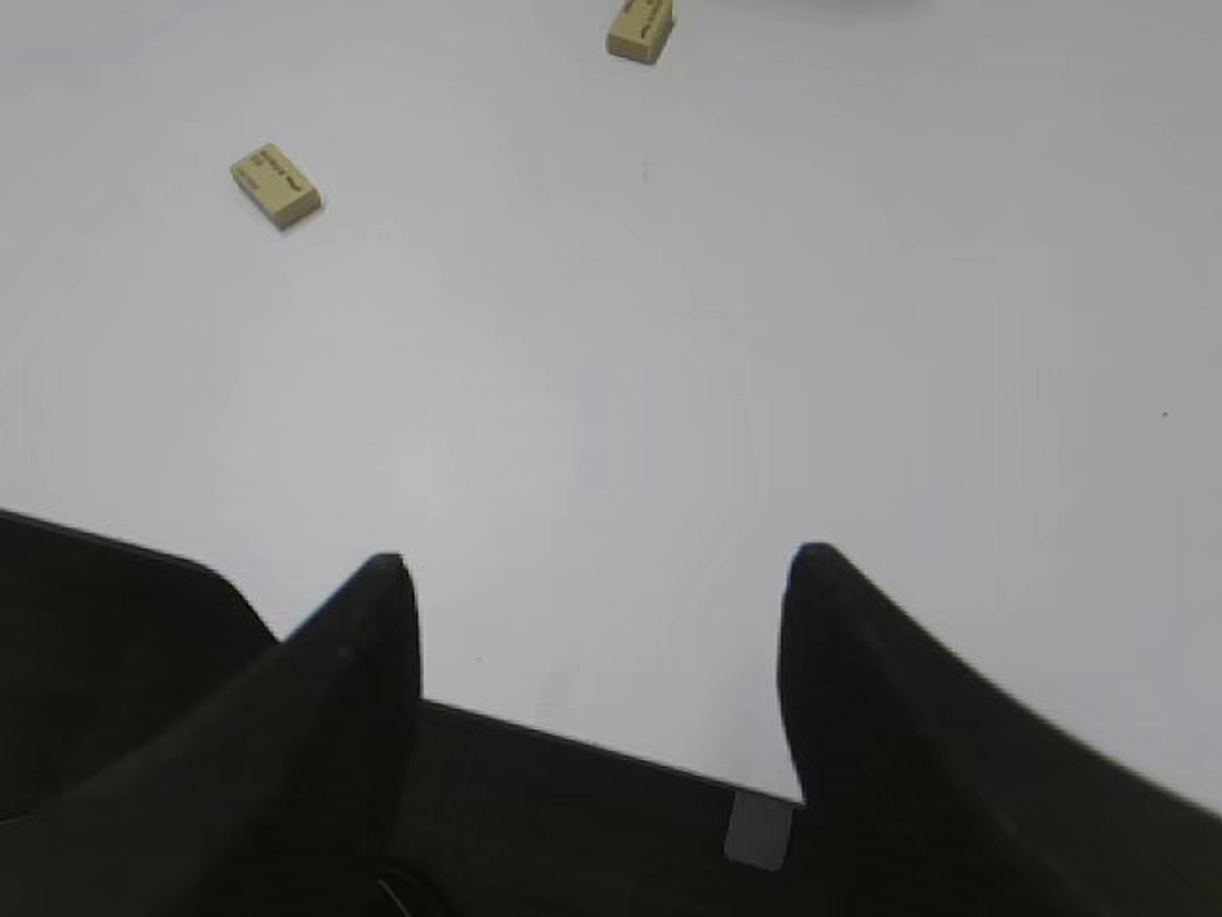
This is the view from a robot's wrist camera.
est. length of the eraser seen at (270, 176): 0.033 meters
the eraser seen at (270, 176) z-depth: 0.380 meters
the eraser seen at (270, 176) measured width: 0.022 meters
